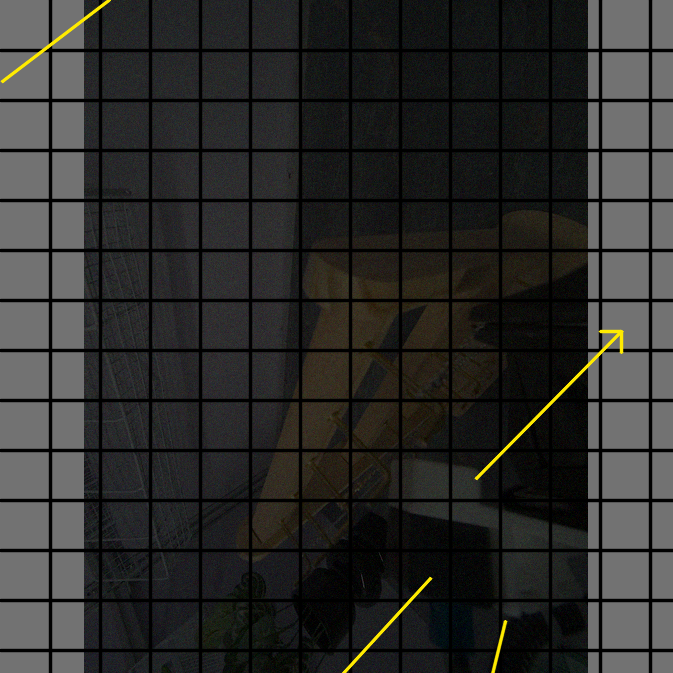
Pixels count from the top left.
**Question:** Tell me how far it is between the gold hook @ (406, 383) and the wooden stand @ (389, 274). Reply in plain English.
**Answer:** My estimate is 1.5 in.

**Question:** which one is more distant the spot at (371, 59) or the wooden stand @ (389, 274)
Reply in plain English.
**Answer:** The more distant is the spot at (371, 59).

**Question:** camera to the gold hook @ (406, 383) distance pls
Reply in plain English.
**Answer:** Somewhere near 3.7 in.

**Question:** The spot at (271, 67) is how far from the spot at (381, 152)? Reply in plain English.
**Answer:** Just about 8.0 in.

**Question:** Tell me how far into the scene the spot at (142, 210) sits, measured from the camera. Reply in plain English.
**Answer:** The camera is 14.4 in from the spot at (142, 210).

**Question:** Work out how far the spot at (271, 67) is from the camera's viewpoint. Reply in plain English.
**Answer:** Approximately 15.0 in.

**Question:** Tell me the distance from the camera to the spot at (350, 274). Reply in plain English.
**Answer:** Depth: 2.7 in.

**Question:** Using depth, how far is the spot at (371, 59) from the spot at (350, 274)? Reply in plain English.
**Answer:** About 15.9 in.

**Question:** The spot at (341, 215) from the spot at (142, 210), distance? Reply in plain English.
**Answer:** I'd say 9.9 in.

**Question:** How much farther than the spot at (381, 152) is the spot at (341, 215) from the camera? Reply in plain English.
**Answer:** The gap is 2.6 in.

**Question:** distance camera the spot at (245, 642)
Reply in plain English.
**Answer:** Roughly 15.5 in from the viewpoint.

